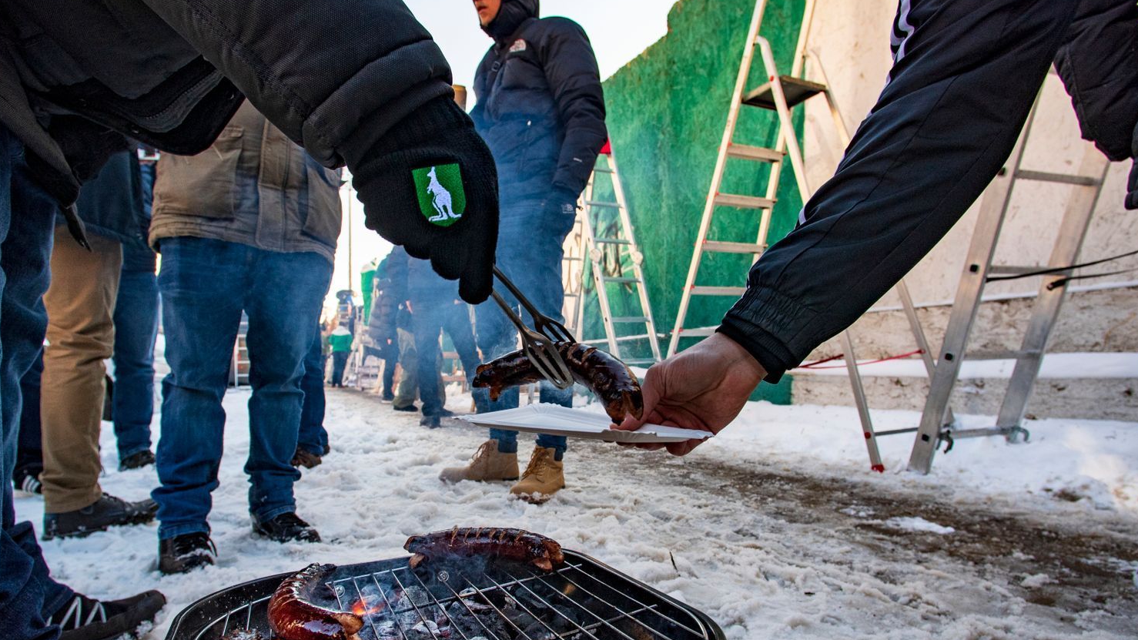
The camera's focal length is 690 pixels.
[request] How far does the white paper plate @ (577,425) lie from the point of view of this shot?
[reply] 67.6 cm.
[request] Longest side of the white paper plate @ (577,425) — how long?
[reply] 25.1 cm.
